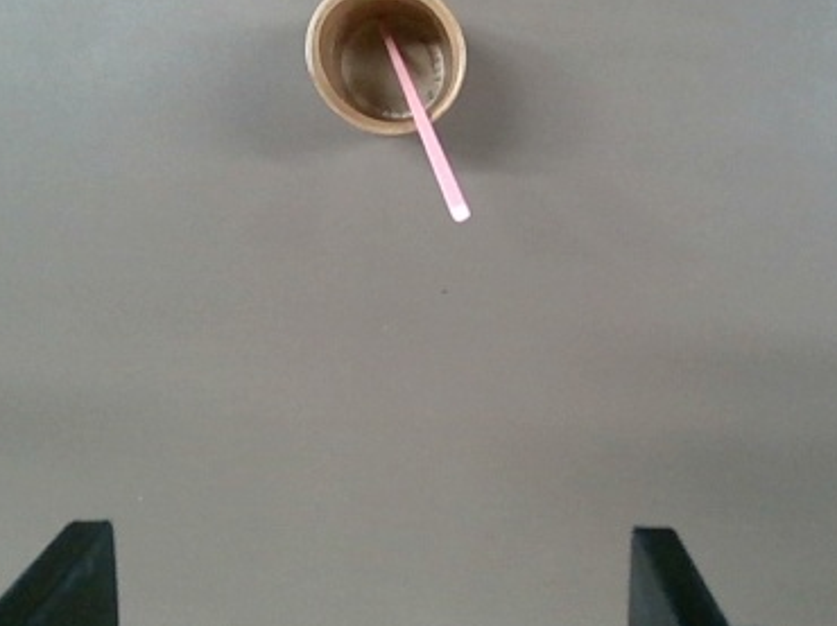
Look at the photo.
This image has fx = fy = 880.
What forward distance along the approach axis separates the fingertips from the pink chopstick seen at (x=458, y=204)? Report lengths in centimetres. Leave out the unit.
23.6
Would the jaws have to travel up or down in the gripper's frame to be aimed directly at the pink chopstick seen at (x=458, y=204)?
up
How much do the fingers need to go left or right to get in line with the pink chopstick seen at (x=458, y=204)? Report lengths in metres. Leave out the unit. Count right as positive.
0.021
